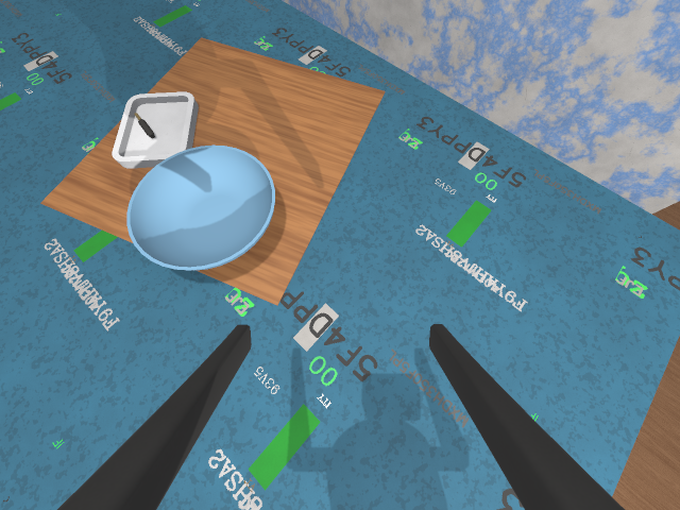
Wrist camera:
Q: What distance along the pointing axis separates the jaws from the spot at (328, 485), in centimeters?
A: 3.0 cm.
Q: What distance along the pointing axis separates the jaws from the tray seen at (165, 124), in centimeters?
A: 23.2 cm.
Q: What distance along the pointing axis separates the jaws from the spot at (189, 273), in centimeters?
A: 12.6 cm.
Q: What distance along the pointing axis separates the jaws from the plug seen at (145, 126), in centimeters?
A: 21.8 cm.
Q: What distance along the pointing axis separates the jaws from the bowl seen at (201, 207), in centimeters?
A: 16.3 cm.
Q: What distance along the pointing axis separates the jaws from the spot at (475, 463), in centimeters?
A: 3.8 cm.
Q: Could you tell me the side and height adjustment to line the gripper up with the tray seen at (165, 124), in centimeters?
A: Left 22.2 cm, then up 16.5 cm.
